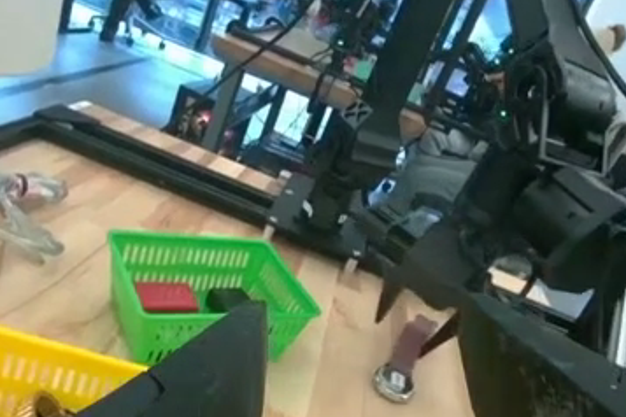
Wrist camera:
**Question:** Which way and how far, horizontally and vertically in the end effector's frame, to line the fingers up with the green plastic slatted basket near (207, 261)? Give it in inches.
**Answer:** 4.4 inches left, 6.0 inches down

